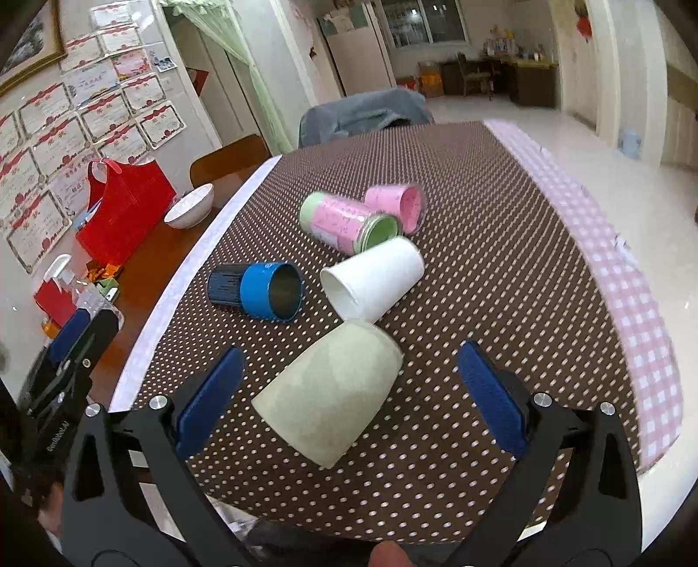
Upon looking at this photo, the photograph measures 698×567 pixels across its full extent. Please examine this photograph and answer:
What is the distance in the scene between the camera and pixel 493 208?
34.0cm

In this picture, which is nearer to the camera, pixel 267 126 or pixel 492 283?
pixel 492 283

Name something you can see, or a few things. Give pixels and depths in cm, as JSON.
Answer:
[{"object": "toppled green cup", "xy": [330, 393], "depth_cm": 16.0}]

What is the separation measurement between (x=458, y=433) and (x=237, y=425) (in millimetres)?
206

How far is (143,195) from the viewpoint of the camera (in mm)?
736

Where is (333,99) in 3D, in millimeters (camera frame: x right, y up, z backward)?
(-201, 1986, -2682)

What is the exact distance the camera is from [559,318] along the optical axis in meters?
0.20

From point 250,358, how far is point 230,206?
456 mm

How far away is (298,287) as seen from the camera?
0.32 meters

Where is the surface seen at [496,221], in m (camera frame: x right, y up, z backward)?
(0.196, 0.066, -0.321)

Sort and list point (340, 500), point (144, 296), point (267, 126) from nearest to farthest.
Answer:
point (340, 500) → point (144, 296) → point (267, 126)

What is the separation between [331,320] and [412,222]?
166 millimetres

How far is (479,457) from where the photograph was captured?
151 millimetres

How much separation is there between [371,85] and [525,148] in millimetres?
3490

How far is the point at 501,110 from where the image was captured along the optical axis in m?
2.60

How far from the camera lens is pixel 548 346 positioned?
0.628 ft

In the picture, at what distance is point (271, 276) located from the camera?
10.57 inches

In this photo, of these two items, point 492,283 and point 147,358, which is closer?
point 492,283
